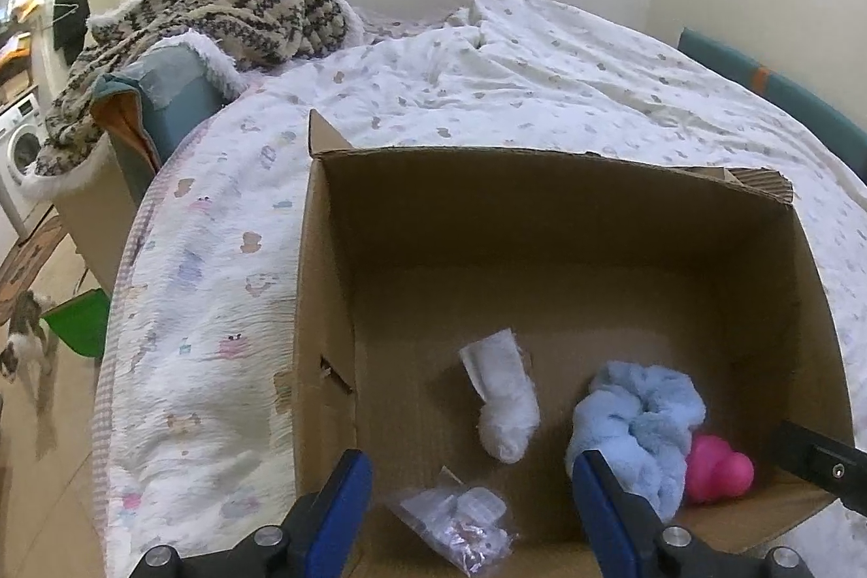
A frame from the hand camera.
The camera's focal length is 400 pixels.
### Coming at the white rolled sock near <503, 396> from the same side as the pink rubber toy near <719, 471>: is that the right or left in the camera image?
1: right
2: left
1

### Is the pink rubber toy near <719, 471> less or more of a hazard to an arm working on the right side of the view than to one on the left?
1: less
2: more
2

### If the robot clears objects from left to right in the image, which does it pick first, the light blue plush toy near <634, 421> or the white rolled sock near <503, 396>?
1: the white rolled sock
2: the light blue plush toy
1

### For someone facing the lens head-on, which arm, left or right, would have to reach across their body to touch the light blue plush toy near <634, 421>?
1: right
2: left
1

